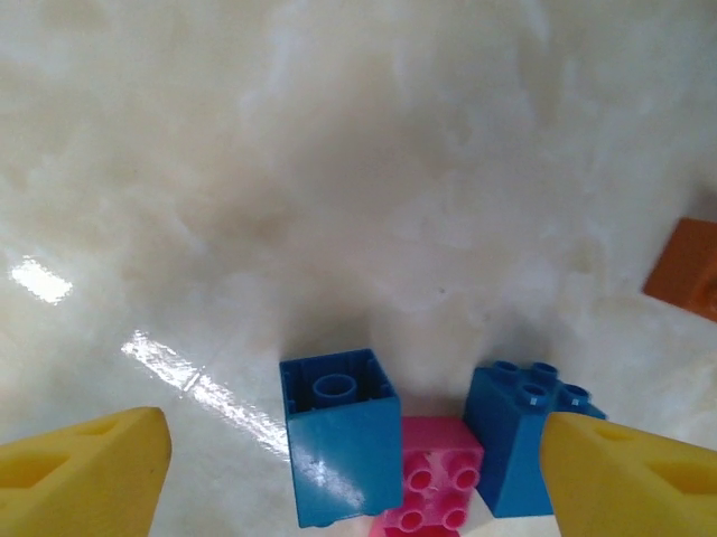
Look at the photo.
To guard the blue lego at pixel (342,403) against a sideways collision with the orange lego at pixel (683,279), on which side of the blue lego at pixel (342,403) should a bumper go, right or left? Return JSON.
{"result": "right"}
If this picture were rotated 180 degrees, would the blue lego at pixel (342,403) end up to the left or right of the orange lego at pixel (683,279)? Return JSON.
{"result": "right"}
